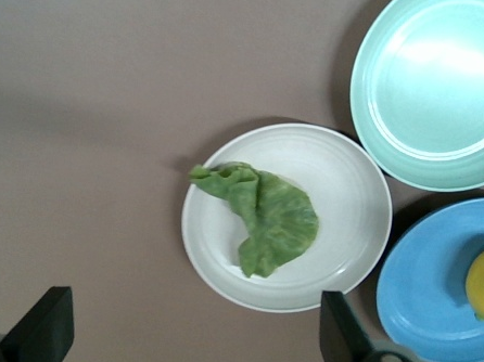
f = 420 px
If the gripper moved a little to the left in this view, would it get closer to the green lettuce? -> no
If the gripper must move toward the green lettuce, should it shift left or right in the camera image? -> right
